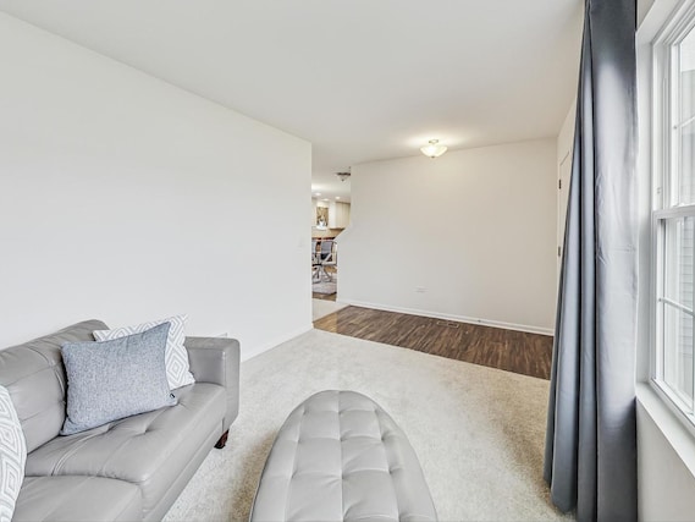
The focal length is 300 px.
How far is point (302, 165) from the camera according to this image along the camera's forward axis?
3846 millimetres

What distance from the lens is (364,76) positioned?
226cm

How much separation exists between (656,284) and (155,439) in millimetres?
2153

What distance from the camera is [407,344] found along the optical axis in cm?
349

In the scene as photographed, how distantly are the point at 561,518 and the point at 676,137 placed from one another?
5.52 ft

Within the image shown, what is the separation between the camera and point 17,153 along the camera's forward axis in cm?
170

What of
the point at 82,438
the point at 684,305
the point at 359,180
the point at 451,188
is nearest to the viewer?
the point at 684,305

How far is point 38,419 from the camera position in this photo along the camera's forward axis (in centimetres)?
126

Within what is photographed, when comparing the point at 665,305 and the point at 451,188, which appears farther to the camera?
the point at 451,188

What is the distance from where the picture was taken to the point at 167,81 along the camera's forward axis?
93.7 inches

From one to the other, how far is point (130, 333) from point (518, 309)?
4.19m

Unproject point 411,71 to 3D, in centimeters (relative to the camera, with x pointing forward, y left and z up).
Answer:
(218, -46, 138)

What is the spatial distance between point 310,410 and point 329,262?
21.8ft

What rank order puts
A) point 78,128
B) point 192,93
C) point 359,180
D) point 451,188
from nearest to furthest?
point 78,128 → point 192,93 → point 451,188 → point 359,180

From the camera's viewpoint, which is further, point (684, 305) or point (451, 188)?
point (451, 188)

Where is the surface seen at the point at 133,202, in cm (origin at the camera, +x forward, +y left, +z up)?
(222, 156, 43)

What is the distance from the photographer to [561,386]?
4.41 ft

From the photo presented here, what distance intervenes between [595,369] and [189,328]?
2.78 meters

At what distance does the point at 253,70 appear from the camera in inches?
86.8

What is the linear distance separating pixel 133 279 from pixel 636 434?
2.96m

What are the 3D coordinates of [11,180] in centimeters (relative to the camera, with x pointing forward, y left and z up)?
(168, 185, 45)

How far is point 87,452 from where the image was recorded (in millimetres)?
1191

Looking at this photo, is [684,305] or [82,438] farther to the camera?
[82,438]
